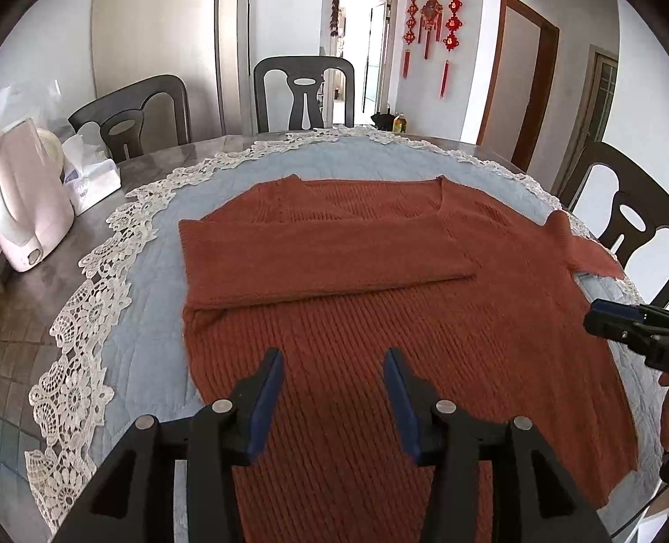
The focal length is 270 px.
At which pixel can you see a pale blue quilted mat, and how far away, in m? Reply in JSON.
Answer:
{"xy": [150, 333], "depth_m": 0.156}

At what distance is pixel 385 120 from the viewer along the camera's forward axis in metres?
3.032

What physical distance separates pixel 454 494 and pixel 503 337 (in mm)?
149

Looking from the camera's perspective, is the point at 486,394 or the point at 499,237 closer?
the point at 486,394

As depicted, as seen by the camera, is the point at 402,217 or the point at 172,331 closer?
the point at 172,331

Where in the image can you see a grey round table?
[27, 297]

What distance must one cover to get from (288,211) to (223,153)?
0.828 feet

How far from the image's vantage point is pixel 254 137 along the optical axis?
47.1 cm

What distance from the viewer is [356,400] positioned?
4.97 inches

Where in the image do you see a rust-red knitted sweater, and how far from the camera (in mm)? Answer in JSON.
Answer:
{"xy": [380, 333], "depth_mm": 159}

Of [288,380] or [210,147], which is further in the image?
[210,147]

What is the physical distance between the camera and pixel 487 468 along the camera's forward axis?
0.099m

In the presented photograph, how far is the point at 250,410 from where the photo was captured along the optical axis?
2.83 inches

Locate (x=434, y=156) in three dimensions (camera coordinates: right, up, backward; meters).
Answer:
(0.174, 0.202, -0.424)

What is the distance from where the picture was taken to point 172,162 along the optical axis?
1.302 feet

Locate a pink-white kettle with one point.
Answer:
[22, 209]

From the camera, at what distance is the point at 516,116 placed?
6.711 feet

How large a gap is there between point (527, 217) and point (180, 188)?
1.557 feet

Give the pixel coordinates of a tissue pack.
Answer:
(93,178)

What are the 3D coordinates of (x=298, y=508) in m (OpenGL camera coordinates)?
(-0.016, -0.108, -0.088)

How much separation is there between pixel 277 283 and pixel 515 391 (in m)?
0.172

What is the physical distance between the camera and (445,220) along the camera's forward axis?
0.259 m
